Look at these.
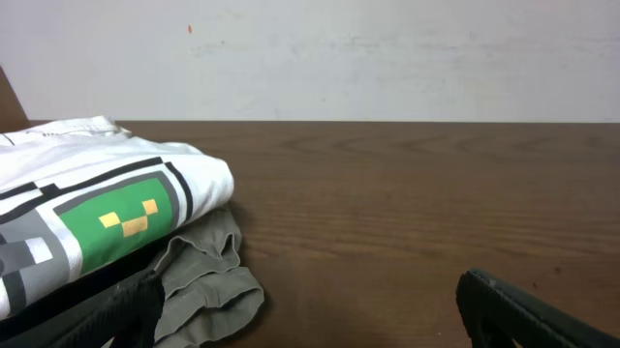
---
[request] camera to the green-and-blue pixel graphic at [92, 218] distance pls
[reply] 177 millimeters
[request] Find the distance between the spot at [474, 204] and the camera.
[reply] 399 millimeters
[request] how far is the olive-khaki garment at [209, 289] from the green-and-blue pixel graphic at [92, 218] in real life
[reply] 89 millimeters
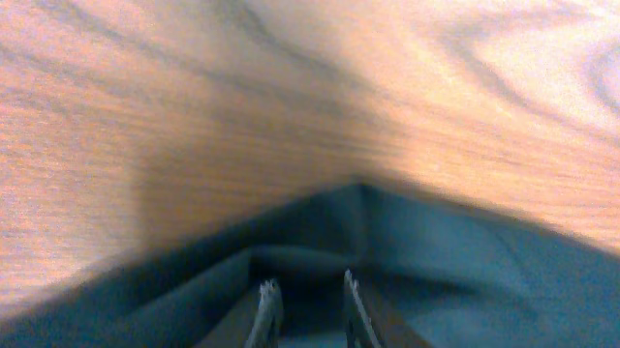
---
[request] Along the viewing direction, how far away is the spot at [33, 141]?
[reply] 105 millimeters
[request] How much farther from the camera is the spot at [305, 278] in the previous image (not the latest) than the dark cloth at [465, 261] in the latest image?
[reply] 157 millimeters
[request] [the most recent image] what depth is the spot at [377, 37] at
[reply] 144 millimeters
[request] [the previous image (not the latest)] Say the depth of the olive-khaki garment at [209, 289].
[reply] 222 millimeters
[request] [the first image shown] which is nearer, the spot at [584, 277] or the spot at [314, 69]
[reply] the spot at [584, 277]
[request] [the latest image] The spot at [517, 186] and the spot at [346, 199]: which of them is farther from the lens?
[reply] the spot at [517, 186]
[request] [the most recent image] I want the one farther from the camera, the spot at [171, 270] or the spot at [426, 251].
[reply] the spot at [426, 251]
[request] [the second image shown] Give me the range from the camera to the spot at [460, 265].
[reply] 141 millimeters
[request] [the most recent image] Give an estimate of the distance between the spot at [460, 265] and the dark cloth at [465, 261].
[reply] 3 millimeters
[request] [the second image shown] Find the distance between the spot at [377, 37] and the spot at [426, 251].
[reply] 100 millimeters
